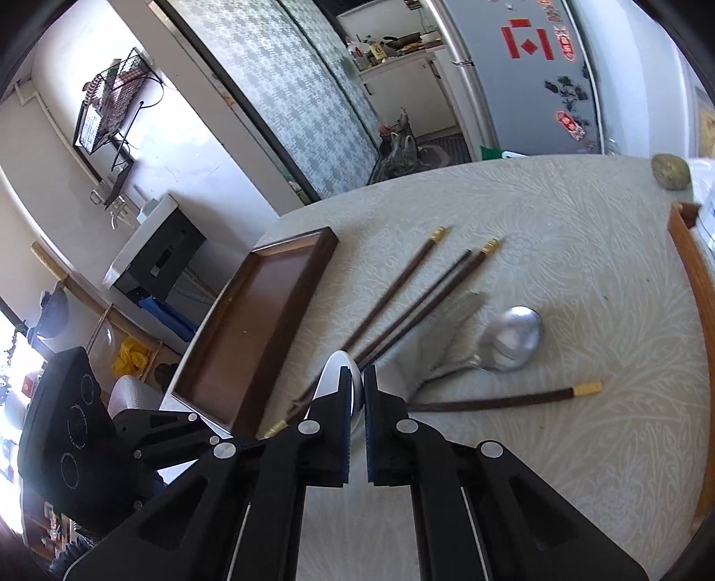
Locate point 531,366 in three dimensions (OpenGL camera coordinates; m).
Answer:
(0.121, -0.045, -0.158)

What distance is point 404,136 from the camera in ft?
5.122

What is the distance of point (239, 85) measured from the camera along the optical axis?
0.687 m

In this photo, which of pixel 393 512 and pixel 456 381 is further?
pixel 456 381

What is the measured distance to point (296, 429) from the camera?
3.12 inches

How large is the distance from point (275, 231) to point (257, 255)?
0.336 ft

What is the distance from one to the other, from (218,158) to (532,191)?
0.785 m

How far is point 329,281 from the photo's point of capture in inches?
12.90

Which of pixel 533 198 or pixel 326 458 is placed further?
pixel 533 198

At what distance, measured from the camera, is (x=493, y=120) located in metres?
0.592

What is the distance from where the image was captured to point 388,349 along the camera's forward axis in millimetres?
218

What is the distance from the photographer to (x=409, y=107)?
164.5 centimetres

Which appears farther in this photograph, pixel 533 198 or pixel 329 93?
pixel 329 93

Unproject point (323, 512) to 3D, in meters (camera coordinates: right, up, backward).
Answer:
(-0.025, -0.158, -0.161)

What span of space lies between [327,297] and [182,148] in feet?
2.489

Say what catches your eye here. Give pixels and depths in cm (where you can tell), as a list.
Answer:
- bowl [333, 371]
- steel spoon [510, 342]: 16.9 cm

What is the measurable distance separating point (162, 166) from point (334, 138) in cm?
84.9

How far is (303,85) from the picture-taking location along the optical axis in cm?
101.9
